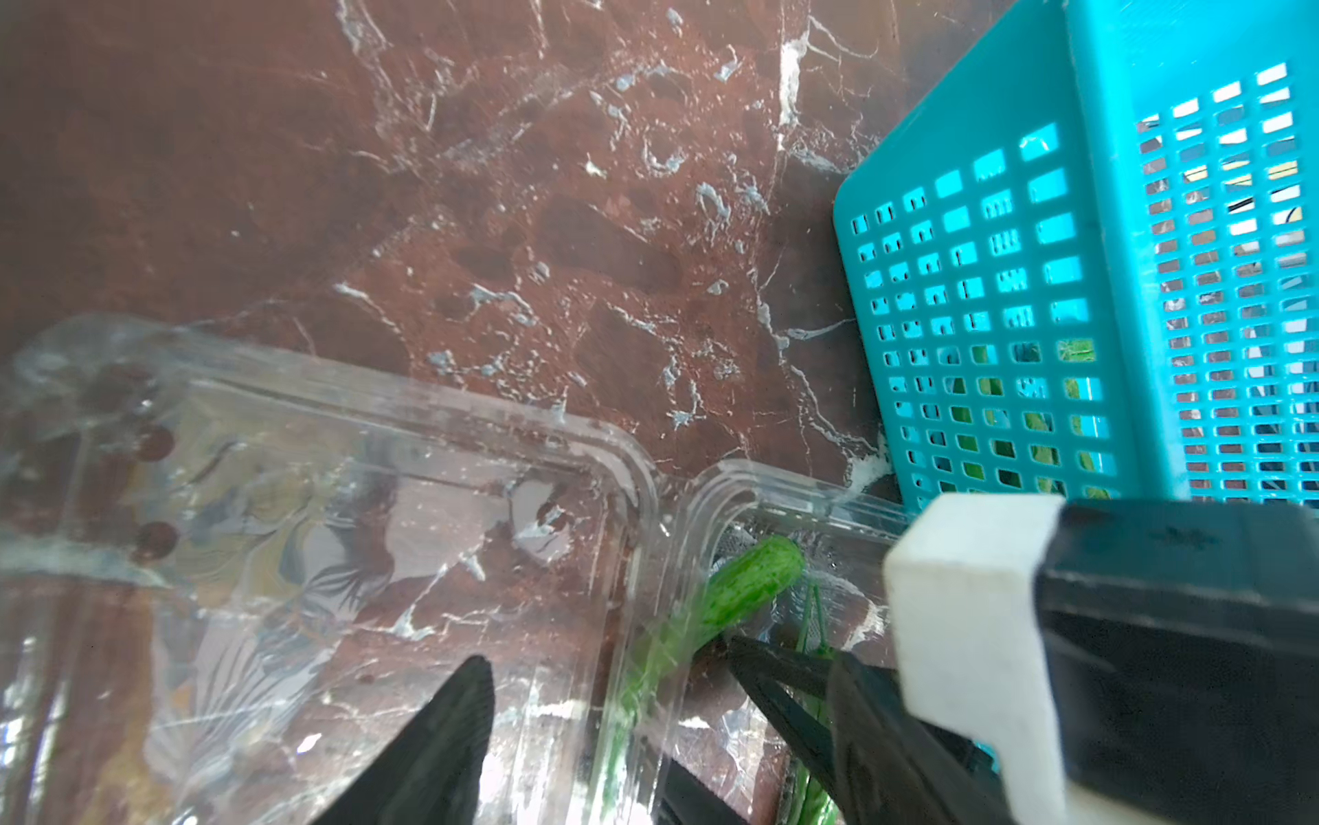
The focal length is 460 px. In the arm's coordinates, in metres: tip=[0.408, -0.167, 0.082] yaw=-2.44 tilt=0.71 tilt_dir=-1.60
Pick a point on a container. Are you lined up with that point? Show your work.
Container: pixel (282, 528)
Spot straight below the gripper: (561, 582)
Gap right in the picture ≈ -0.072 m
Gap up in the picture ≈ 0.023 m
Picture right, in the arm's axes = (cos(yaw), sin(yaw)) = (cos(-2.44), sin(-2.44)) = (-0.764, -0.645)
Picture up, in the arm's axes = (-sin(yaw), cos(yaw)) = (0.645, -0.764)
Move = gap right × picture right + gap up × picture up = -0.072 × (-0.764, -0.645) + 0.023 × (0.645, -0.764) = (0.070, 0.029) m
New position = tip + move = (0.408, -0.167) + (0.070, 0.029) = (0.478, -0.138) m
Length of the move = √(0.070² + 0.029²) = 0.076 m
Lined up (within 0.02 m)? 0.076 ≥ 0.02, so no
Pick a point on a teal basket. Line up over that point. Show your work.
Teal basket: pixel (1074, 227)
Spot straight below the gripper: (561, 582)
Gap right in the picture ≈ 0.099 m
Gap up in the picture ≈ 0.093 m
Picture right, in the arm's axes = (cos(yaw), sin(yaw)) = (cos(-2.44), sin(-2.44)) = (-0.764, -0.645)
Picture up, in the arm's axes = (-sin(yaw), cos(yaw)) = (0.645, -0.764)
Move = gap right × picture right + gap up × picture up = 0.099 × (-0.764, -0.645) + 0.093 × (0.645, -0.764) = (-0.016, -0.135) m
New position = tip + move = (0.408, -0.167) + (-0.016, -0.135) = (0.392, -0.302) m
Length of the move = √((-0.016)² + (-0.135)²) = 0.136 m
Lined up before the move (within 0.02 m)? 0.136 ≥ 0.02, so no
